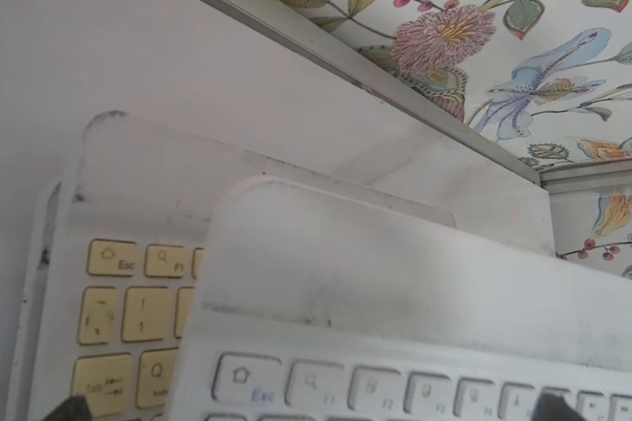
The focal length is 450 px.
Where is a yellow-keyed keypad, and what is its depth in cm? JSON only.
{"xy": [150, 302], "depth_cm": 12.0}
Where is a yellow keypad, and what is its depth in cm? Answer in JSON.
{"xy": [101, 374], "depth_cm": 11.1}
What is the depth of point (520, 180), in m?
0.57
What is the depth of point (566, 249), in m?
0.71
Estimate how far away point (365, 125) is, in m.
0.30
